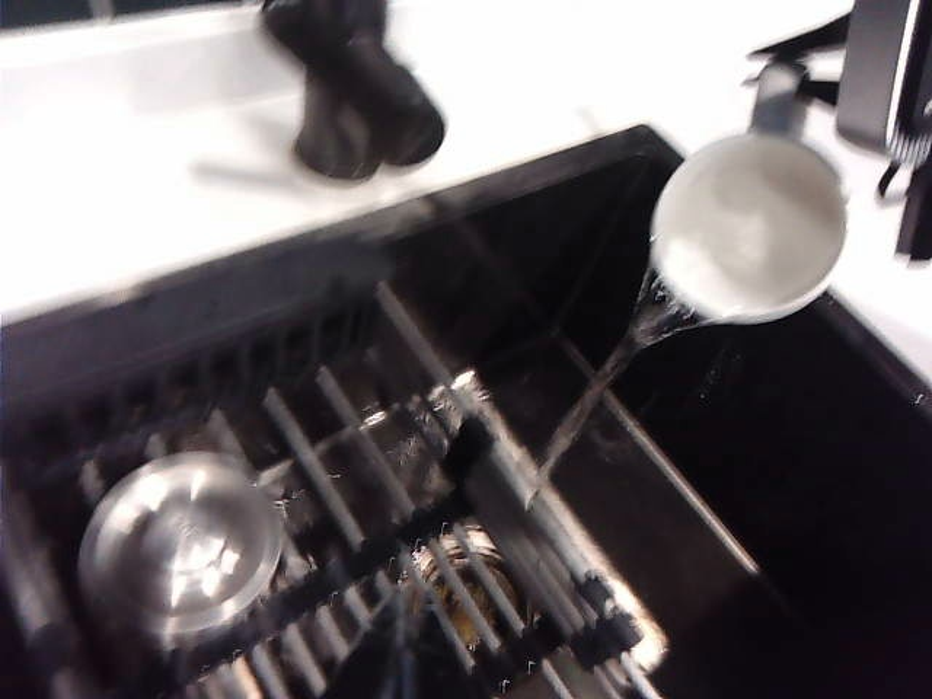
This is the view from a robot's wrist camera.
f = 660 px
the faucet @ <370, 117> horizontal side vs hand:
Left.
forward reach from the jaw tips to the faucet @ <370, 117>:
24.3cm.
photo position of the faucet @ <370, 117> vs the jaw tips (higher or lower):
Higher.
